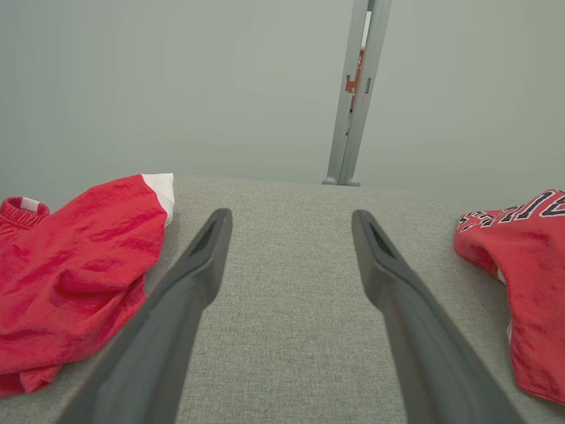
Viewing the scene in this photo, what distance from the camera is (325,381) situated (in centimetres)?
19.8

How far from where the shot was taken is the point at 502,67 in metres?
0.650

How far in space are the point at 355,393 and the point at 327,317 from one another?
0.058m

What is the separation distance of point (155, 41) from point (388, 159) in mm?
620

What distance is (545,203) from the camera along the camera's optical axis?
0.261m

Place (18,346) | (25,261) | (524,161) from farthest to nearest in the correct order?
(524,161) → (25,261) → (18,346)

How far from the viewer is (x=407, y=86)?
26.34 inches

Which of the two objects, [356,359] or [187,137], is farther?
[187,137]

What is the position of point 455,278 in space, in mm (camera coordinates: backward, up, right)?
(-284, -66, 170)

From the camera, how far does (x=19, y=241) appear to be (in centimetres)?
25.7

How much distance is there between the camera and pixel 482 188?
2.671 ft

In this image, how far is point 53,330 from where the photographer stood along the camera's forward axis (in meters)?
0.174

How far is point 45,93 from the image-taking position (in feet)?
2.115

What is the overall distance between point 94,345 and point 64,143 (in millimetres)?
714

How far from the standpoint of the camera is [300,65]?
0.640 metres

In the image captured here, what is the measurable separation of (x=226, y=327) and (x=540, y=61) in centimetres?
89.0

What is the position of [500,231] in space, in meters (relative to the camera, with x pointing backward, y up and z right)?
(-0.263, -0.018, 0.200)

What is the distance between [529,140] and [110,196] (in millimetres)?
960

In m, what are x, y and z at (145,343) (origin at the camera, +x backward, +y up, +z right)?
(-0.062, -0.028, -0.029)

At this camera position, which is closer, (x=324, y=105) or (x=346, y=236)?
(x=346, y=236)

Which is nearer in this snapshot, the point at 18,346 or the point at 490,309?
the point at 18,346

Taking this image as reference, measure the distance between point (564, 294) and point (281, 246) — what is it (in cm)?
23.2

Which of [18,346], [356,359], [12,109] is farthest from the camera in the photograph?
[12,109]
